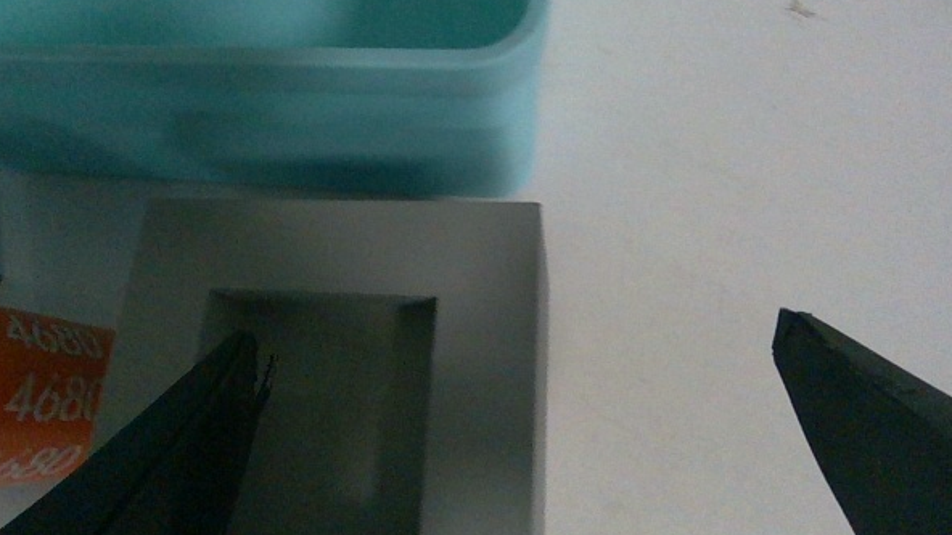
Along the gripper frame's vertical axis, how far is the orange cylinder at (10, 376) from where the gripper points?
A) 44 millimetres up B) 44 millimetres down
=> B)
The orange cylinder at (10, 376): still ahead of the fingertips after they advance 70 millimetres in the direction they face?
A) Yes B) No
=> B)
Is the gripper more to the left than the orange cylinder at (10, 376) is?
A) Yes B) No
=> B)
